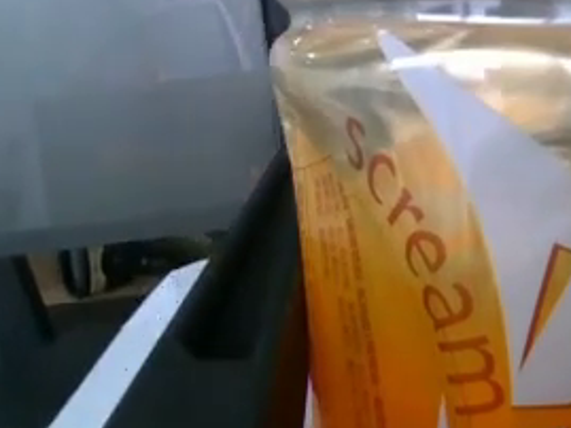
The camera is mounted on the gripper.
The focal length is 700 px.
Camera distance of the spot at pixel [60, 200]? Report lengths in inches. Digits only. 20.5
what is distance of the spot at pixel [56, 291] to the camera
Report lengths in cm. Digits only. 69.5
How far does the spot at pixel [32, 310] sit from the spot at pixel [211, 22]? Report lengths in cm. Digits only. 27.8
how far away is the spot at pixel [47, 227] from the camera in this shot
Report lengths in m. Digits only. 0.526
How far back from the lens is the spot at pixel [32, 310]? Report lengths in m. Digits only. 0.595
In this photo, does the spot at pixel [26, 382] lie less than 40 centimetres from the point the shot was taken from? nope
